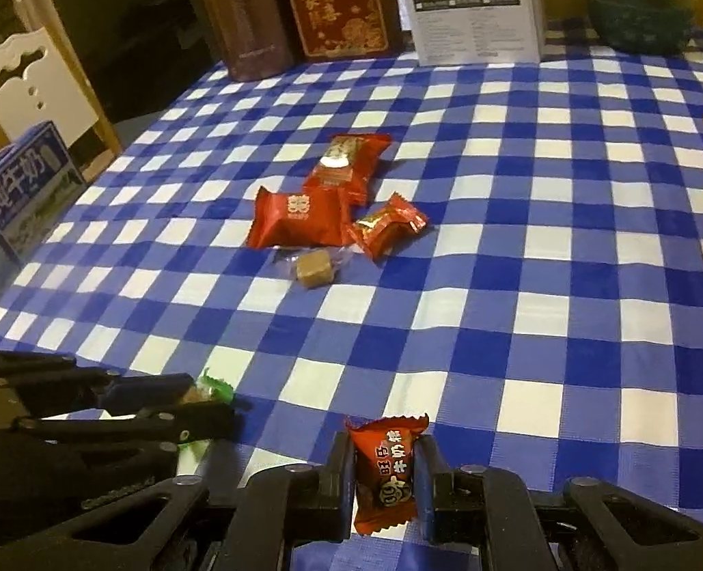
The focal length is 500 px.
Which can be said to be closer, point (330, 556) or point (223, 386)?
point (330, 556)

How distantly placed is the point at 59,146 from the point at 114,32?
23.8 cm

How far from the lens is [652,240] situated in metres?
0.263

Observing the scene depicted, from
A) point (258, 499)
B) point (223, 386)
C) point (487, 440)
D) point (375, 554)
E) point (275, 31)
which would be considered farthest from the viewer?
point (275, 31)

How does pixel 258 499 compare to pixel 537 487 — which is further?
pixel 537 487

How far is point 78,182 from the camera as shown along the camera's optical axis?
2.956ft

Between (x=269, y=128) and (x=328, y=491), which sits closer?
(x=328, y=491)

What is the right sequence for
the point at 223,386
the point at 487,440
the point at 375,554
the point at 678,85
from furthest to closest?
the point at 678,85 > the point at 223,386 > the point at 487,440 > the point at 375,554

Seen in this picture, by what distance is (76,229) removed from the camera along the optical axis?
445 millimetres

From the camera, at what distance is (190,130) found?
53.5 centimetres

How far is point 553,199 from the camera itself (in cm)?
31.0

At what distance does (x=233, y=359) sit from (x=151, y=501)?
20.1cm

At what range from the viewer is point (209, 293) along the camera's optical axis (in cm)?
32.6

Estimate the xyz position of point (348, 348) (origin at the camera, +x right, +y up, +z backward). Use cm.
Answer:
(-0.1, -3.3, -26.7)

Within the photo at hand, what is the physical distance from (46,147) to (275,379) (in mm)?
832

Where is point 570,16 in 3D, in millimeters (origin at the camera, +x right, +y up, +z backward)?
(266, 343, -536)

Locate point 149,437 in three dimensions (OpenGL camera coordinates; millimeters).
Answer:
(-79, -57, -182)

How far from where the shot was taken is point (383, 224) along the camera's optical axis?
0.307 metres

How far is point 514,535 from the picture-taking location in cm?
6.7

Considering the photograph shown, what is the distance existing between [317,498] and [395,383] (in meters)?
0.156

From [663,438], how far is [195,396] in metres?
0.217

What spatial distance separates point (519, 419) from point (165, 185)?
15.05 inches

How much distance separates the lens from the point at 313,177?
0.366 m
